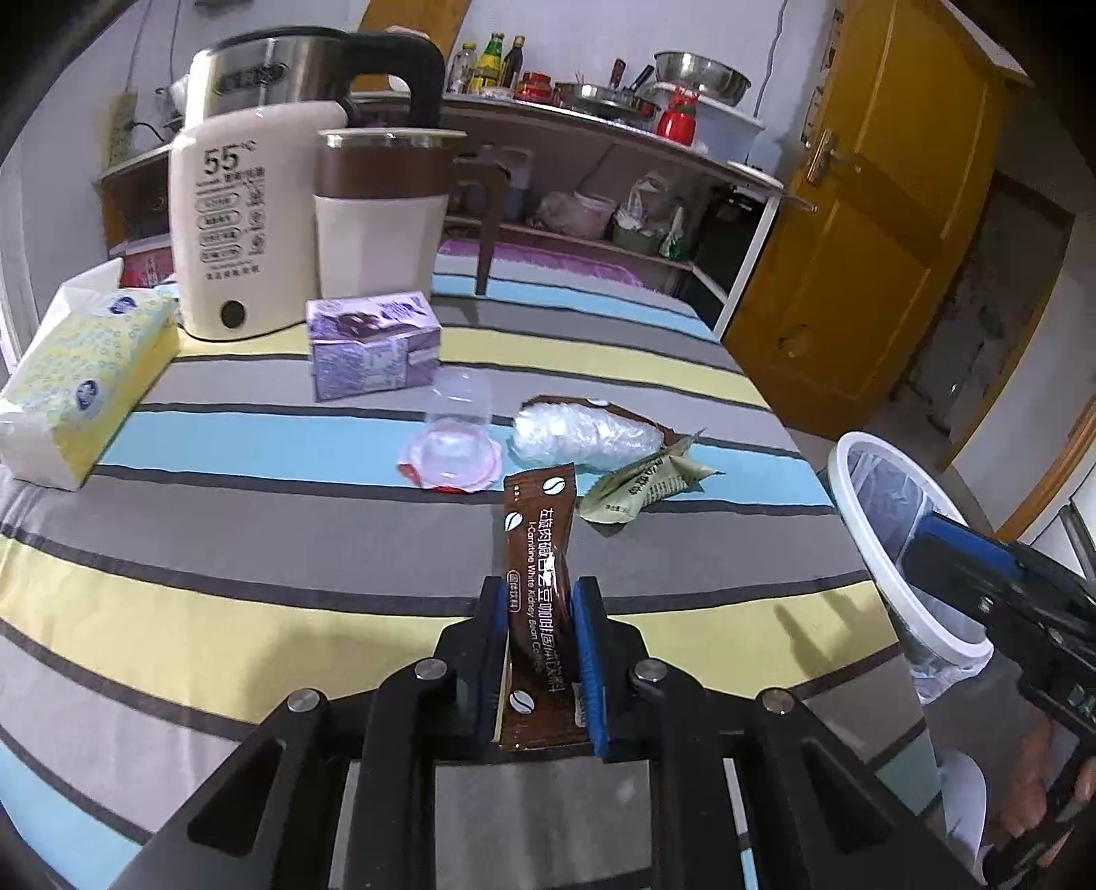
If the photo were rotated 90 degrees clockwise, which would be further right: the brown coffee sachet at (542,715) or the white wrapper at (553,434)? the white wrapper
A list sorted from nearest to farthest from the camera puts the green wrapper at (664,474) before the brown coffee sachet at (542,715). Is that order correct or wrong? wrong
